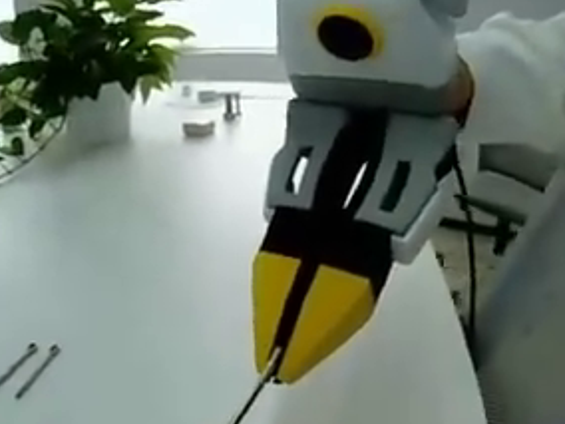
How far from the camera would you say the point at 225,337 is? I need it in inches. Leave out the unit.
11.2

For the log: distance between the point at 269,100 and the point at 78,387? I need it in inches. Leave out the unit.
47.3

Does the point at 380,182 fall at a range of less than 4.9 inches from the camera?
no

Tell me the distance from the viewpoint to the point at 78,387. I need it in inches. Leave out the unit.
8.8

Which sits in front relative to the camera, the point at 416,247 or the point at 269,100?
point at 416,247

